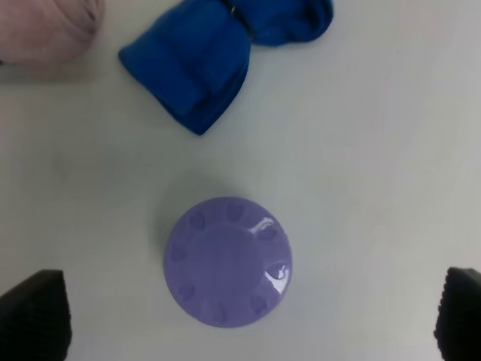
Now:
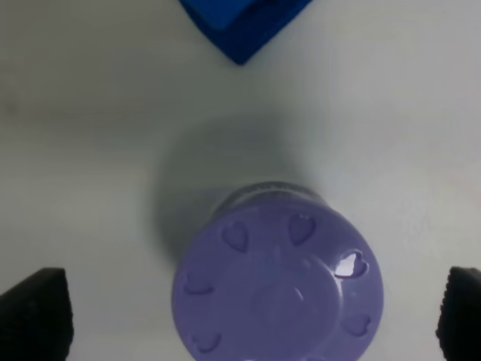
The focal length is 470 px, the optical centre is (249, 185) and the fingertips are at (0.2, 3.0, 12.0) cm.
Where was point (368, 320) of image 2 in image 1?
[282, 267]
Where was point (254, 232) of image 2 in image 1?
[208, 216]
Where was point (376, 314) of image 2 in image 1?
[287, 263]
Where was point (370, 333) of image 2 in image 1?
[286, 278]
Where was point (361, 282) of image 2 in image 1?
[274, 241]
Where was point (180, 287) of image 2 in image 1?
[168, 257]
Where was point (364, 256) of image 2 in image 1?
[274, 225]
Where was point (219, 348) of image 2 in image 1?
[193, 296]
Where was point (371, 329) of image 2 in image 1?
[286, 275]
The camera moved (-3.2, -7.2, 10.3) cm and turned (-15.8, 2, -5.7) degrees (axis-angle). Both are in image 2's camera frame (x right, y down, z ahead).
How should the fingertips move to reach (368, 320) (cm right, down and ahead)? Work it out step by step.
In image 1: (282, 267)
Lens distortion: small
Corrected for the turn = (282, 267) rotated by (15.8, -2, 5.7) degrees = (263, 139)
Parallax in y = 139 - 320 = -181 px
Pixels from centre = 139 - 185 = -46 px
Depth = (focal length * move down - pixels from centre * move ahead) / parallax = (470 * (-7.2) - (-46) * 10.3) / (-181) = (-3384 - (-473.8)) / (-181) = -2910.2 / (-181) = 16.1 cm
Right of the camera = (x - centre x) * depth / focal length = (368 - 249) * 16.1 / 470 = 4.1 cm
Down from the camera = (y - centre y) * depth / focal length = (320 - 185) * 16.1 / 470 = 4.6 cm
From the fingertips = (right, down, depth) - fingertips = (4.1, 4.6, 16.1) - (0.2, 3.0, 12.0) = (3.9, 1.6, 4.1) cm
Between the fingers? no
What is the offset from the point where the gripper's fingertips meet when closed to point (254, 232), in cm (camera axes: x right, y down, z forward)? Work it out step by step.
In image 1: (208, 216)
Lens distortion: small
Corrected for the turn = (208, 216) rotated by (15.8, -2, 5.7) degrees = (194, 80)
Parallax in y = 80 - 232 = -152 px
Pixels from centre = 80 - 185 = -105 px
Depth = (focal length * move down - pixels from centre * move ahead) / parallax = (470 * (-7.2) - (-105) * 10.3) / (-152) = (-3384 - (-1081.5)) / (-152) = -2302.5 / (-152) = 15.1 cm
Right of the camera = (x - centre x) * depth / focal length = (254 - 249) * 15.1 / 470 = 0.2 cm
Down from the camera = (y - centre y) * depth / focal length = (232 - 185) * 15.1 / 470 = 1.5 cm
From the fingertips = (right, down, depth) - fingertips = (0.2, 1.5, 15.1) - (0.2, 3.0, 12.0) = (0.0, -1.5, 3.1) cm
Between the fingers? no
